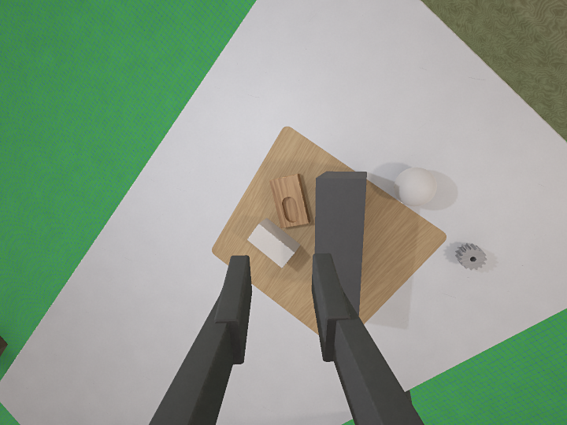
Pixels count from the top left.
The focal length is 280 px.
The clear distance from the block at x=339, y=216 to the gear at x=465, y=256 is 5.5 inches.
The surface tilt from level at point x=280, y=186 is 0°.
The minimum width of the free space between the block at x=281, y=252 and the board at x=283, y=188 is 0.3 inches.
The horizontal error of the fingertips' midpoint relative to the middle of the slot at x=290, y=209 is 4.1 inches.
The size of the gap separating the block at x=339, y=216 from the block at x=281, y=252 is 1.7 inches.
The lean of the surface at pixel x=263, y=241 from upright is 90°.
